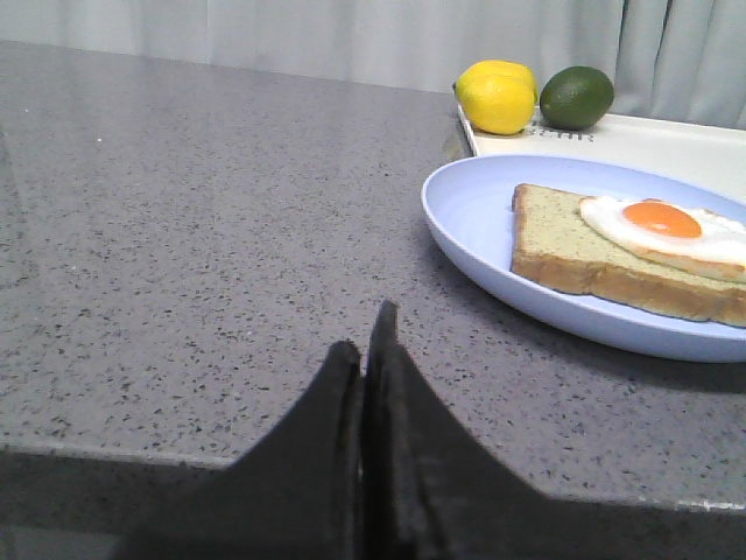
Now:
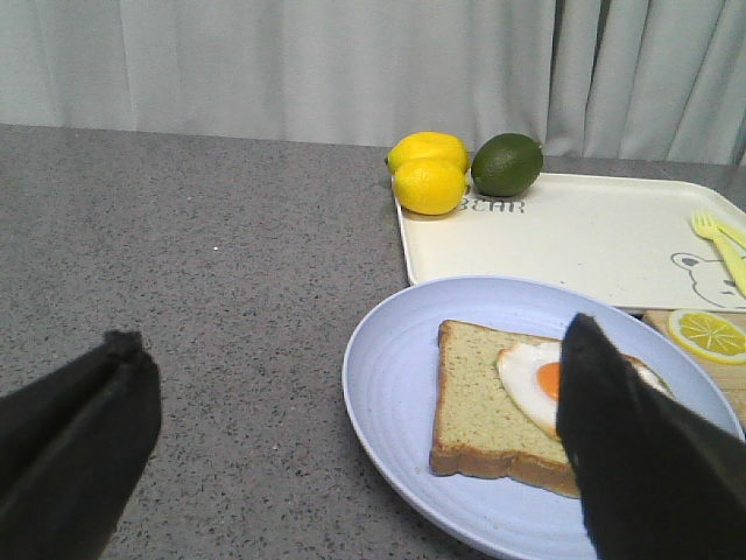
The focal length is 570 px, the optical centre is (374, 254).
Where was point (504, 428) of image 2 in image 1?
[589, 248]
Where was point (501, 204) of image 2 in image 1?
[569, 135]
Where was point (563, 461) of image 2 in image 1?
[652, 274]
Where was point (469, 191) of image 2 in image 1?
[536, 122]
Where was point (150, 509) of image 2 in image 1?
[232, 283]
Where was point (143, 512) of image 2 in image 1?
[225, 284]
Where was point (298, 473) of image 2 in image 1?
[375, 277]
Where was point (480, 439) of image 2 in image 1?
[564, 252]
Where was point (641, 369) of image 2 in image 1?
[731, 226]
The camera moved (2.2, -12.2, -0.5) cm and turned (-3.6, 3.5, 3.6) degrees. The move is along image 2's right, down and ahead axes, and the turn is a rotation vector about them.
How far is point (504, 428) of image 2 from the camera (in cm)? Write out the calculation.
Match in image 1: (589, 248)
Lens distortion: small
Without the rotation = (589, 248) rotated by (3.6, -3.5, -3.6) degrees = (549, 200)
Parallax in y = 200 - 428 = -228 px
Pixels from centre = 200 - 254 = -54 px
Depth = (focal length · move down - pixels from centre · move ahead) / parallax = (570 · (-12.2) - (-54) · (-0.5)) / (-228) = (-6954 - 27) / (-228) = -6981 / (-228) = 30.6 cm
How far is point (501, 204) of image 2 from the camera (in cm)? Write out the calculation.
Match in image 1: (569, 135)
Lens distortion: small
Without the rotation = (569, 135) rotated by (3.6, -3.5, -3.6) degrees = (525, 89)
Parallax in y = 89 - 204 = -115 px
Pixels from centre = 89 - 254 = -165 px
Depth = (focal length · move down - pixels from centre · move ahead) / parallax = (570 · (-12.2) - (-165) · (-0.5)) / (-115) = (-6954 - 82.5) / (-115) = -7036.5 / (-115) = 61.2 cm
